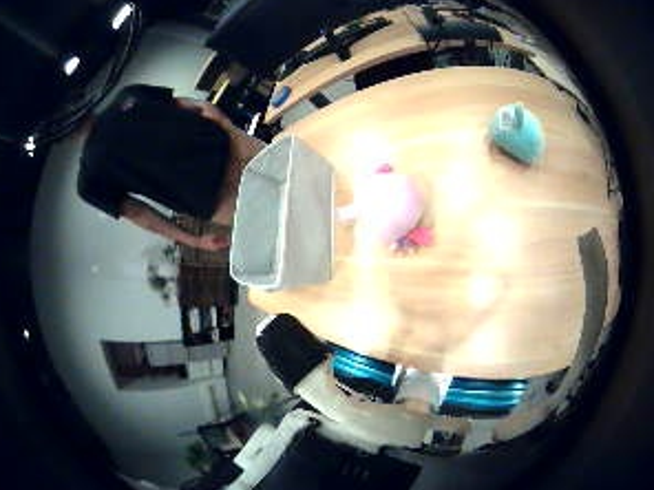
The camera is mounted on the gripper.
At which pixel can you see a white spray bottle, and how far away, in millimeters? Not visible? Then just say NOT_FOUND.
NOT_FOUND

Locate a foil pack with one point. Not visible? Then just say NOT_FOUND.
NOT_FOUND

